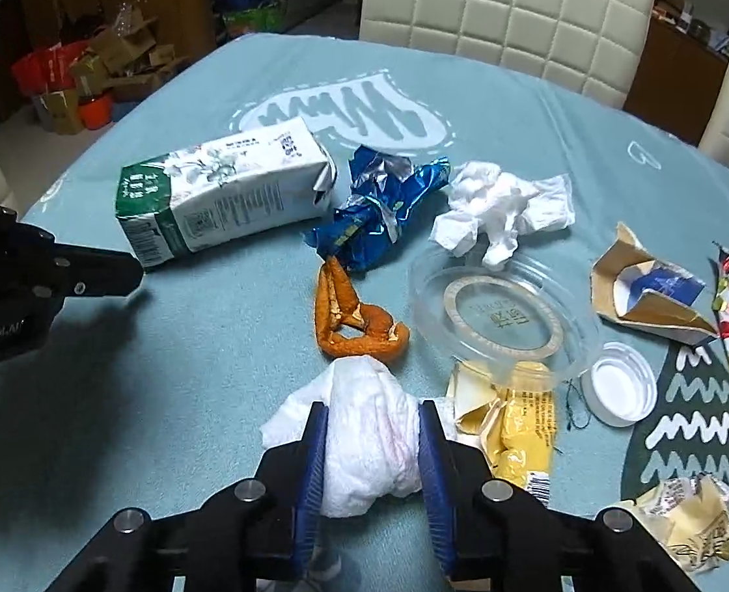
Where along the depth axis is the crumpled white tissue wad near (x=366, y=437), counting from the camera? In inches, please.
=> I'd say 4.2in.
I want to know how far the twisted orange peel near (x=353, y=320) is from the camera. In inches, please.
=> The twisted orange peel near (x=353, y=320) sits about 6.5in away.
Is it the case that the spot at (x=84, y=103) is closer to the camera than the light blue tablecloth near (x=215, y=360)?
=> No.
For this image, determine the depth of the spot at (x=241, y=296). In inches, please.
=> Maybe 7.0in.
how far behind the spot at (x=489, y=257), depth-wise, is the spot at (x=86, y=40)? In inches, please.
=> 47.9in.
